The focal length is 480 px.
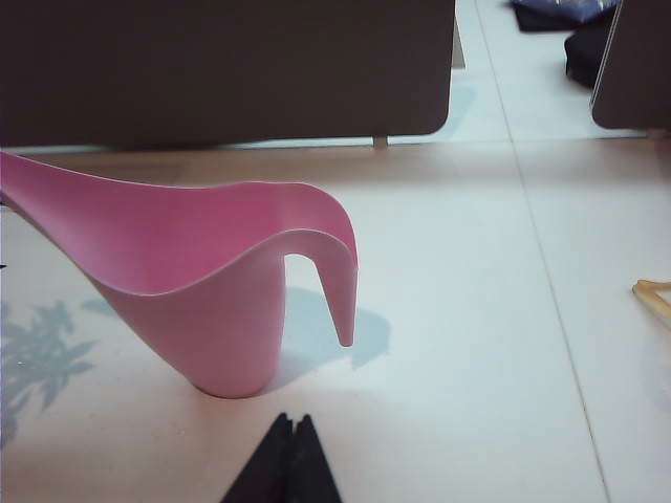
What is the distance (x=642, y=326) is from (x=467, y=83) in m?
0.55

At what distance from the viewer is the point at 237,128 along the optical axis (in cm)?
75.7

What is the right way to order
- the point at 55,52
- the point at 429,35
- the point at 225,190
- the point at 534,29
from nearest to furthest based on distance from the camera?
the point at 225,190 < the point at 429,35 < the point at 55,52 < the point at 534,29

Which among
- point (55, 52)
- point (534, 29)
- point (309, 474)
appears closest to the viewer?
point (309, 474)

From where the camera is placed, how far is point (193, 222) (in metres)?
0.41

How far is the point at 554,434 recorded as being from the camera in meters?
0.41

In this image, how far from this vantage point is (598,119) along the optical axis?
68.2cm

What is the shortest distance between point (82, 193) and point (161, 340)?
13.1 cm

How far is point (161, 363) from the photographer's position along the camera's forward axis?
508 millimetres

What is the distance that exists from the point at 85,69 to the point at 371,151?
44.4 cm

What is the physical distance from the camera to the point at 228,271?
317 mm

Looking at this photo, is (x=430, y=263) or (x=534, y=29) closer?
(x=430, y=263)

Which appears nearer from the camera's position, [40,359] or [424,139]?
[40,359]

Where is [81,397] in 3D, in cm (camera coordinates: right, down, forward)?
(-26.4, 15.0, 48.6)

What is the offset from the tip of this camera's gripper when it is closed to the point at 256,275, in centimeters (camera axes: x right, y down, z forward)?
(-5.1, -1.9, 24.0)

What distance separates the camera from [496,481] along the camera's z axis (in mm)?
391

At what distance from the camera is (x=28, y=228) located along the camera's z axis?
698 mm

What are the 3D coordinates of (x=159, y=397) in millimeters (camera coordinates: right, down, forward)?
(-181, 147, 477)

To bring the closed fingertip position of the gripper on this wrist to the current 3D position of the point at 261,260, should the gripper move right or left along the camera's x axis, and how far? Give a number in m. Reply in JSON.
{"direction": "left", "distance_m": 0.046}

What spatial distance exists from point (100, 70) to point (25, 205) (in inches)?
17.87

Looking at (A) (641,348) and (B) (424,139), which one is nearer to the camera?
(A) (641,348)

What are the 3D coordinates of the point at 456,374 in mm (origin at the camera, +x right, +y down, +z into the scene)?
(112, 121, 463)

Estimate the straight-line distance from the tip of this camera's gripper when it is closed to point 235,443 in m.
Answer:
0.38

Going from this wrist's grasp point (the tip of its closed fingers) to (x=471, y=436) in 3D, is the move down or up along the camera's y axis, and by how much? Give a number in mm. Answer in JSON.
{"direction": "down", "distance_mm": 126}

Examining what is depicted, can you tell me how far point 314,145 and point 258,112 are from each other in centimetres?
10.4

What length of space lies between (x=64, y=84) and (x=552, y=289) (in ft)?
2.46

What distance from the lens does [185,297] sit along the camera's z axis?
0.32 m
